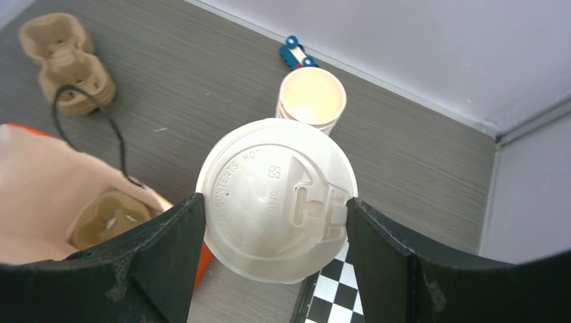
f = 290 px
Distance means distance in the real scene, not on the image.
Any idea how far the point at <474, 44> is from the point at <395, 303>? 24.5 inches.
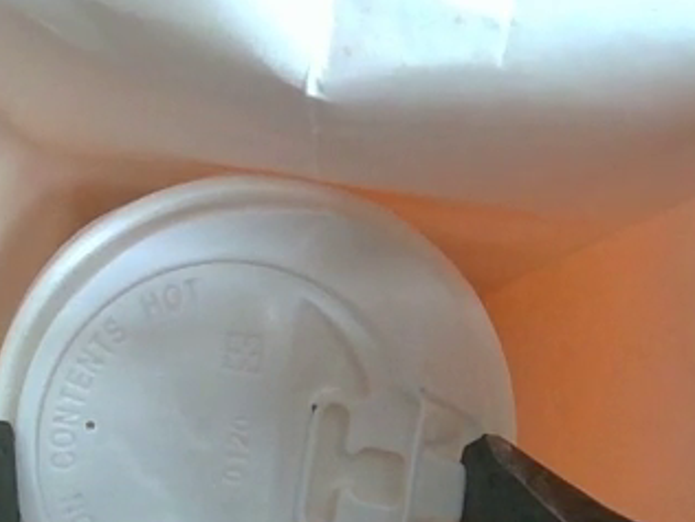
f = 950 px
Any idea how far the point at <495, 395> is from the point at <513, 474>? 1.1 inches.
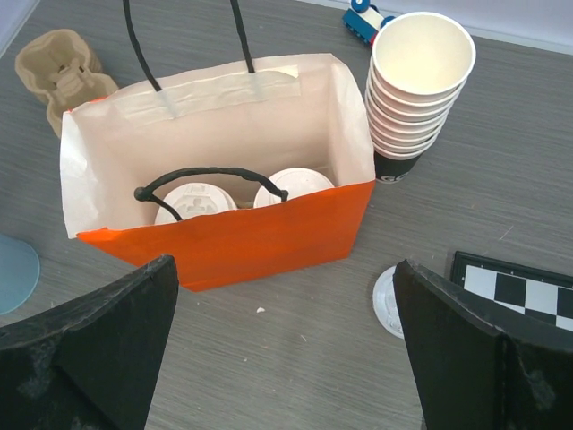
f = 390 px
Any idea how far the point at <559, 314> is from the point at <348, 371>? 10.1 inches.
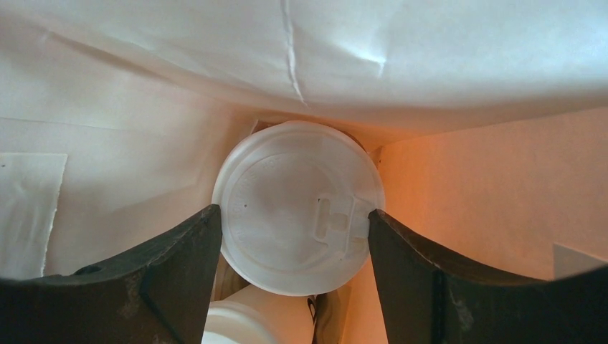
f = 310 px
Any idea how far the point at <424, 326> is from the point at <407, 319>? 0.5 inches.
